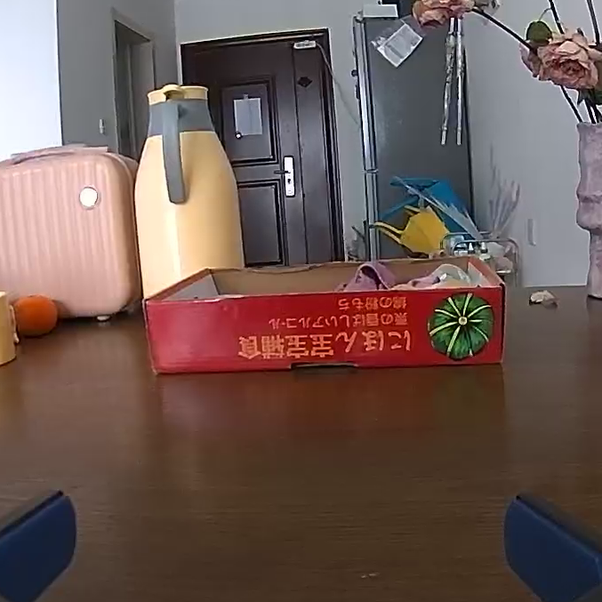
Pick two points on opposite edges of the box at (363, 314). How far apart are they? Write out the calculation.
True span ≈ 32.3 cm
Edges: (146, 324), (503, 309)
Span in pixels = sqrt((503 - 146)^2 + (324 - 309)^2) = 357 px
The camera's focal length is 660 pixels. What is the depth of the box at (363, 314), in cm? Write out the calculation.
Depth = focal length * true span / span in pixels = 660 * 32.3 / 357 = 59.7 cm
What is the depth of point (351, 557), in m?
0.294
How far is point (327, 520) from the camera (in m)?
0.329
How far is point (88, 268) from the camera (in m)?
0.896
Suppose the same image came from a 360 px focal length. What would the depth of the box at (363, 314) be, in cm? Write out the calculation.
Depth = focal length * true span / span in pixels = 360 * 32.3 / 357 = 32.6 cm
